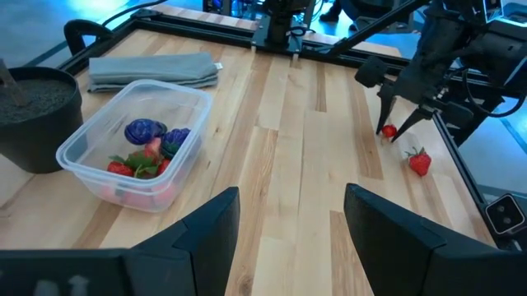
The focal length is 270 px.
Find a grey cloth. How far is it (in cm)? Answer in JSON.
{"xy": [189, 70], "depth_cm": 55.1}
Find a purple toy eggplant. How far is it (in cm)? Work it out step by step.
Position in the image: (173, 140)
Edges: (162, 154), (180, 129)
Size in the image = √((180 − 162)² + (154 − 129)²) = 31 px
True size ≈ 4.1 cm
Depth = focal length × true size / size in the image = 270 × 4.1 / 31 = 35.7 cm
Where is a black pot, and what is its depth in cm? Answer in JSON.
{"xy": [31, 138], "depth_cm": 29.7}
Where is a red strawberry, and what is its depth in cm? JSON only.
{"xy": [389, 130], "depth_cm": 48.3}
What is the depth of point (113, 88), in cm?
48.2
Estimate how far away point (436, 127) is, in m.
0.54
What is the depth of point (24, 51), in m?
2.08
